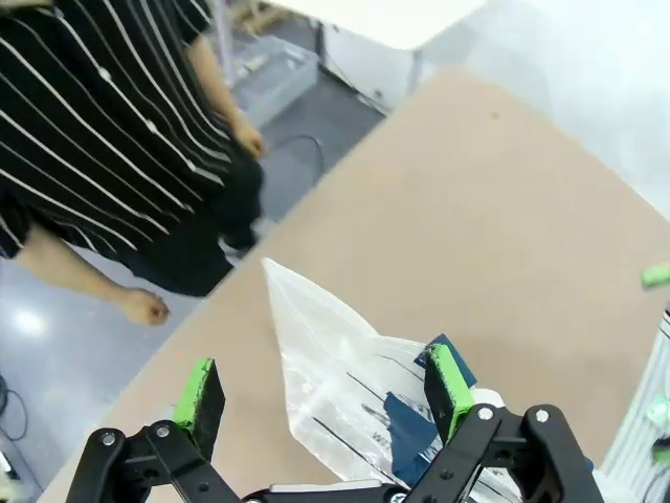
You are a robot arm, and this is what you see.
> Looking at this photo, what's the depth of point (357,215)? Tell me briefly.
Maybe 52.0 centimetres.
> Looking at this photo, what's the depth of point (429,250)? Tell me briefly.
Maybe 50.2 centimetres.
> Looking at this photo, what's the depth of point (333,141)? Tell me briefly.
Maybe 166.5 centimetres.
